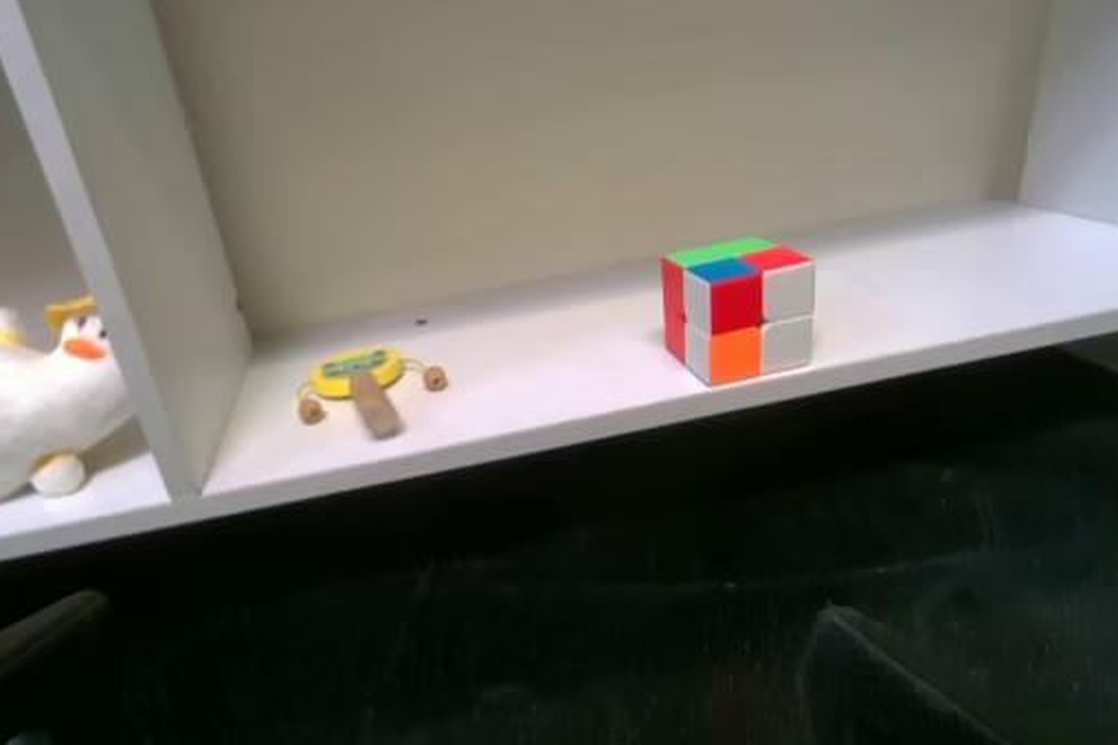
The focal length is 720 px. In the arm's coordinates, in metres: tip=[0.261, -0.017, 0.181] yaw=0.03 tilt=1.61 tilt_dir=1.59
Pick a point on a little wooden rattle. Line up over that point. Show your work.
Little wooden rattle: at (361, 385)
Spot straight below the gripper: below the picture
Offset right in the picture: about -0.073 m
Offset up in the picture: about 0.258 m
Picture right, in the arm's axes = (cos(yaw), sin(yaw)) = (cos(0.03), sin(0.03)) = (1.000, 0.030)
Picture up, in the arm's axes = (-sin(yaw), cos(yaw)) = (-0.030, 1.000)
Move = offset right * picture right + offset up * picture up = -0.073 * (1.000, 0.030) + 0.258 * (-0.030, 1.000) = (-0.081, 0.256) m
New position = tip + move = (0.261, -0.017) + (-0.081, 0.256) = (0.180, 0.239) m
Distance to move = sqrt((-0.081)^2 + 0.256^2) = 0.269 m
Already lined up (within 0.02 m)? 0.269 >= 0.02, so no
